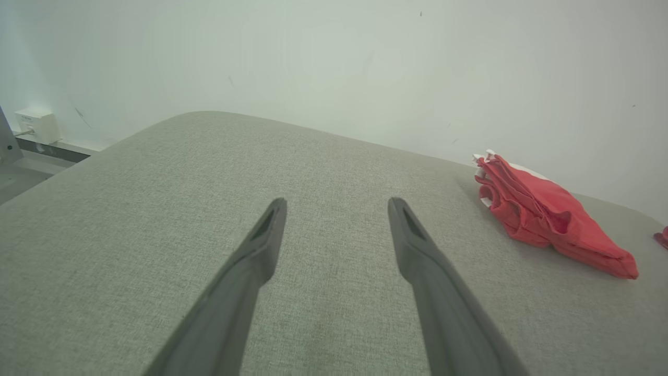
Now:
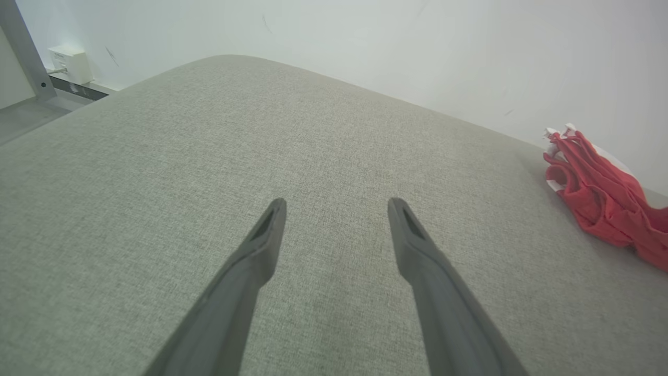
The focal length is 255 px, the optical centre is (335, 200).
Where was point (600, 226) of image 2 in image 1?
[521, 232]
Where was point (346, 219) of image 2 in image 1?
[307, 250]
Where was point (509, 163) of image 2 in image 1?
[447, 187]
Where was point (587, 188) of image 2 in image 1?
[507, 202]
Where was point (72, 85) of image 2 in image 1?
[38, 145]
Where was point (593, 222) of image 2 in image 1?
[516, 230]
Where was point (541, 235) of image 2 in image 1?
[473, 245]
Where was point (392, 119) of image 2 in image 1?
[346, 159]
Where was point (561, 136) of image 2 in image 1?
[485, 160]
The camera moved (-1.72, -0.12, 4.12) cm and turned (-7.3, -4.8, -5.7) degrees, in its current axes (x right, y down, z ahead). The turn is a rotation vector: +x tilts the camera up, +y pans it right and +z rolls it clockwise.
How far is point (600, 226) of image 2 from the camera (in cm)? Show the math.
In image 1: (521, 232)
Lens distortion: too large to triangulate
Estimated depth: about 22.7 cm
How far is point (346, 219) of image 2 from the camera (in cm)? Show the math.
In image 1: (307, 250)
Lens distortion: small
Without the rotation = (307, 250) rotated by (7.3, 4.8, 5.7) degrees = (326, 215)
Shift in x = 326 - 346 = -20 px
Pixels from centre = 326 - 335 = -9 px
Depth = (focal length * move right - pixels from centre * move ahead) / shift = (255 * (-1.72) - (-9) * 4.12) / (-20) = (-438.6 - (-37.08)) / (-20) = -401.52 / (-20) = 20.1 cm
